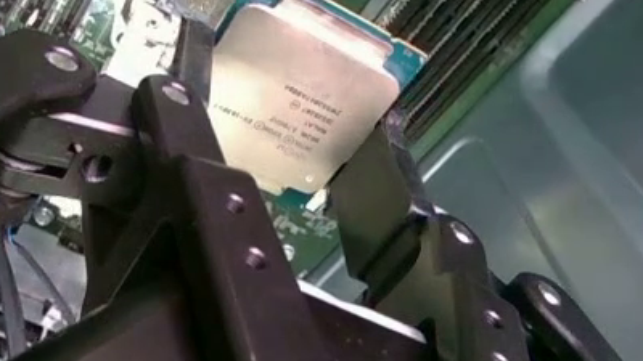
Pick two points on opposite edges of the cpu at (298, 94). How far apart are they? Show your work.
Physical size: about 4.2 cm
Endpoints: (212, 47), (367, 133)
Apparent size = sqrt((367 - 212)^2 + (133 - 47)^2) = 177 px
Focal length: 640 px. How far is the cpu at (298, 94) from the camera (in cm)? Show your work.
Distance from the camera = focal length * physical size / apparent size = 640 * 4.2 / 177 = 15.2 cm
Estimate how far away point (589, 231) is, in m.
0.167
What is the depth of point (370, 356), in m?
0.084
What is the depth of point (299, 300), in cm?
7.5
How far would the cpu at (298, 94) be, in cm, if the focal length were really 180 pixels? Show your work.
Distance from the camera = focal length * physical size / apparent size = 180 * 4.2 / 177 = 4.3 cm
